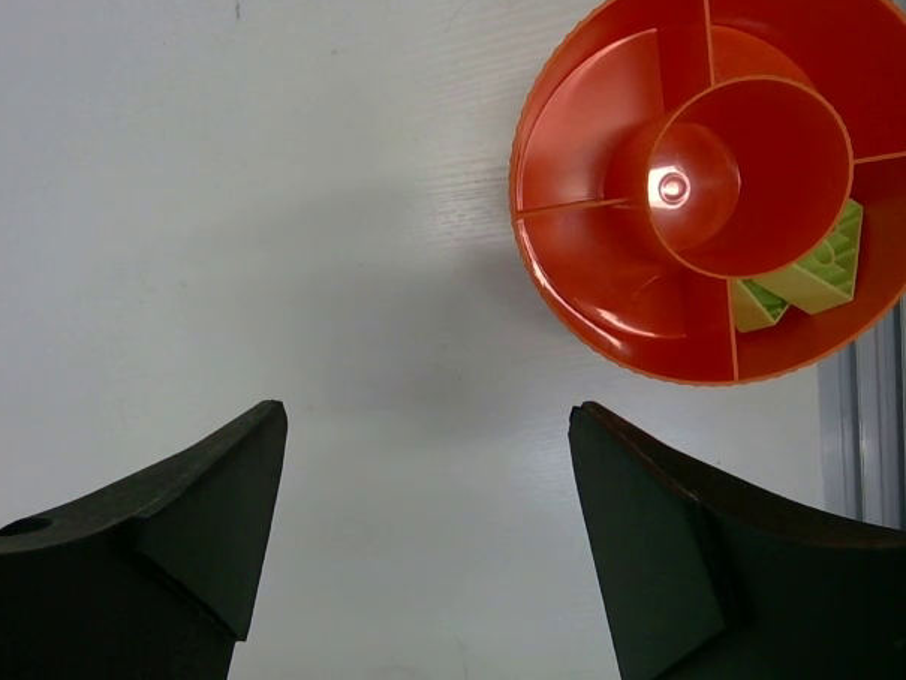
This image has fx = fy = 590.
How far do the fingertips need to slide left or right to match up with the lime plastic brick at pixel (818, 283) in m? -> Right: 0.148 meters.
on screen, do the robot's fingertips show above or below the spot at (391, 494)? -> Above.
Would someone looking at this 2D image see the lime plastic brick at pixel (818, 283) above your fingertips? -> Yes.
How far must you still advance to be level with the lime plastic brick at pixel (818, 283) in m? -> Approximately 0.075 meters.
